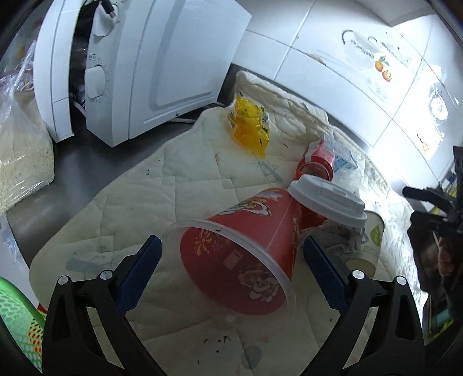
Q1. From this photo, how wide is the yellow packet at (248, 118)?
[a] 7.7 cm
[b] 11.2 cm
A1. a

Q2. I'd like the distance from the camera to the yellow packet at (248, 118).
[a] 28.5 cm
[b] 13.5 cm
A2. a

